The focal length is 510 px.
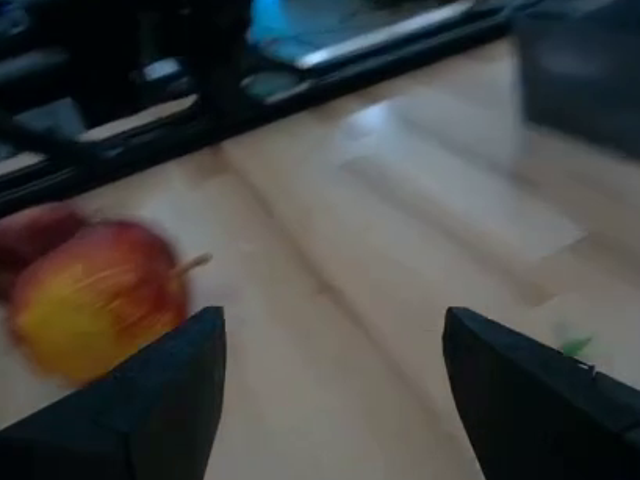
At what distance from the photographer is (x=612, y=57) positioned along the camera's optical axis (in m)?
0.302

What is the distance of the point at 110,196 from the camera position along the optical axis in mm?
434

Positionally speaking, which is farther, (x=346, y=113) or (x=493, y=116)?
(x=346, y=113)

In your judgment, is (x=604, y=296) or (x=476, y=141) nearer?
(x=604, y=296)

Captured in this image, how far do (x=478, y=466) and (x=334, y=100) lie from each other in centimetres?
39.3

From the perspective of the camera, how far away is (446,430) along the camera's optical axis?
0.200 meters

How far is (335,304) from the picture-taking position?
270 millimetres

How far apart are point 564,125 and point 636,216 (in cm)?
10.0

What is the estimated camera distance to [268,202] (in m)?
0.371

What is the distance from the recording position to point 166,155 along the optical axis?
46.7cm

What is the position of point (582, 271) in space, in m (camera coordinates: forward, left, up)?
(0.256, -0.129, -0.015)

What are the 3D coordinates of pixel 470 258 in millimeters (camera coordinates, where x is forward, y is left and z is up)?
(279, -80, -10)

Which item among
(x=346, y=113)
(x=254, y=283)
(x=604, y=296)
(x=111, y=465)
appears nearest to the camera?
(x=111, y=465)

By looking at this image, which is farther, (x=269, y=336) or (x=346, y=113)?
(x=346, y=113)

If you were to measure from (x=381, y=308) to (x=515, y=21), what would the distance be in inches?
9.14

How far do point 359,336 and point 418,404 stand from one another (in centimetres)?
4.7

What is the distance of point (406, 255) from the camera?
0.292m

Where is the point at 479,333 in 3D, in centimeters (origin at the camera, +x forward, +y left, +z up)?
(9.3, -2.8, -1.7)

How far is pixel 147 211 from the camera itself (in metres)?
0.395

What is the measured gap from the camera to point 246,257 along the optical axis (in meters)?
0.320

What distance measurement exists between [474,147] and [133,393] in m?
0.350

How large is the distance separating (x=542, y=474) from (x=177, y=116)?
49.0cm

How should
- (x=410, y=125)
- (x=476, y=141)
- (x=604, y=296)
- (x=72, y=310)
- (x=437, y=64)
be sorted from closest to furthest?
(x=72, y=310) → (x=604, y=296) → (x=476, y=141) → (x=410, y=125) → (x=437, y=64)
